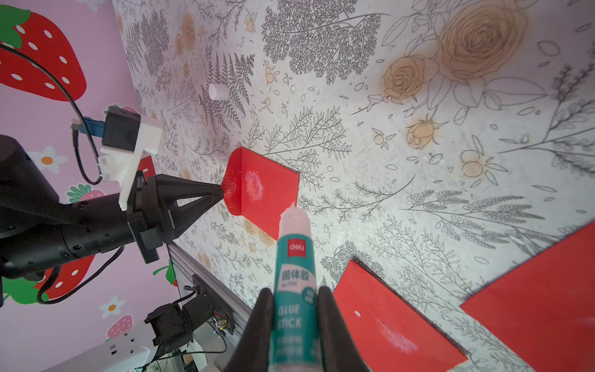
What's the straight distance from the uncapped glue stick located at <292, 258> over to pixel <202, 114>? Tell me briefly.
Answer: The distance is about 0.343 meters.
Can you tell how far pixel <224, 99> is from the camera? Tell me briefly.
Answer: It's 0.304 meters away.
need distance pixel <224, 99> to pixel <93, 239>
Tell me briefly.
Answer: Somewhere around 0.221 meters.
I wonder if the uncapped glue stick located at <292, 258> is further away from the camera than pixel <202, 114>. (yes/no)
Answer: no
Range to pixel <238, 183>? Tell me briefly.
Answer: It's about 0.328 meters away.
